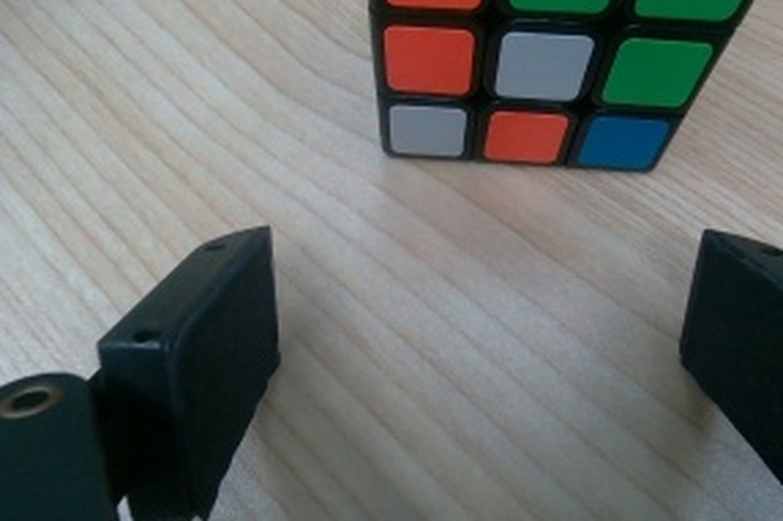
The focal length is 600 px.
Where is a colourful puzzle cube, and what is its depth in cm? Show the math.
Location: (557, 17)
Edges: (372, 43), (727, 43)
Apparent size = 727 − 372 = 355 px
Physical size ≈ 5.5 cm
Depth = focal length × physical size ÷ apparent size = 600 × 5.5 ÷ 355 = 9.3 cm
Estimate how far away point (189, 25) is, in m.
0.143
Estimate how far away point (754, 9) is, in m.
0.144
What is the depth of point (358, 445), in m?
0.096
